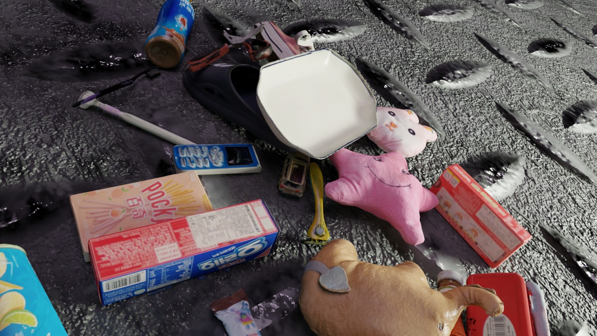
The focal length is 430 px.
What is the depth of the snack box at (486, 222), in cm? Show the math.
Endpoints: (438, 178), (513, 253)
Real size: about 16.2 cm
Apparent size = sqrt((513 - 438)^2 + (253 - 178)^2) = 106 px
Depth = focal length * real size / apparent size = 430 * 16.2 / 106 = 65.7 cm
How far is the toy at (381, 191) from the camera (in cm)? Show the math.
Endpoints: (330, 156), (427, 211)
Real size: about 16.9 cm
Apparent size = sqrt((427 - 330)^2 + (211 - 156)^2) = 112 px
Depth = focal length * real size / apparent size = 430 * 16.9 / 112 = 64.9 cm
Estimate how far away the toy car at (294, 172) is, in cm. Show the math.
Endpoints: (300, 152), (289, 195)
Real size: about 6.7 cm
Apparent size = sqrt((300 - 289)^2 + (195 - 152)^2) = 44 px
Depth = focal length * real size / apparent size = 430 * 6.7 / 44 = 65.5 cm
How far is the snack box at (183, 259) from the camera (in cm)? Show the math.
Endpoints: (93, 272), (272, 217)
Real size: about 21.9 cm
Apparent size = sqrt((272 - 93)^2 + (272 - 217)^2) = 187 px
Depth = focal length * real size / apparent size = 430 * 21.9 / 187 = 50.4 cm
